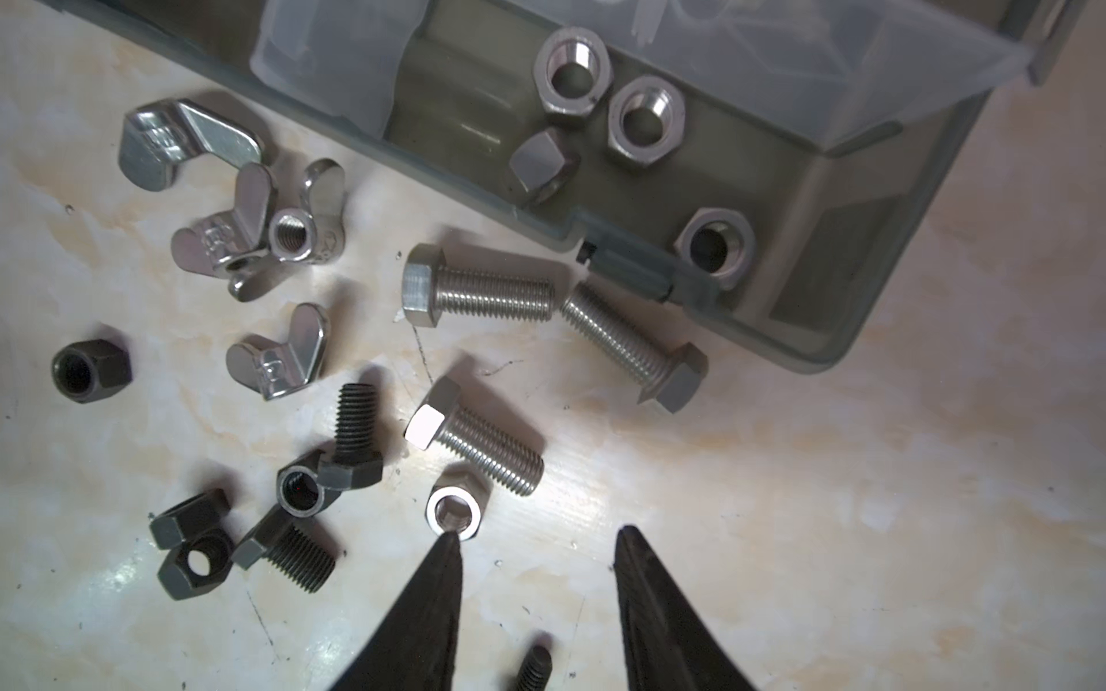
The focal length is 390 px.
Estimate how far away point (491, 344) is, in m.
0.150
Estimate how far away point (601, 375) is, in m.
0.148
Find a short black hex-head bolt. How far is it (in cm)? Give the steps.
Location: (274, 540)
Opposite edges: (252, 529), (316, 590)
Span in pixels = √((316 - 252)² + (590 - 529)²) = 88 px
Real span ≈ 3.4 cm
Depth = focal length · real span / span in pixels = 390 · 3.4 / 88 = 15.1 cm
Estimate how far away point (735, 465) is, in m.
0.148
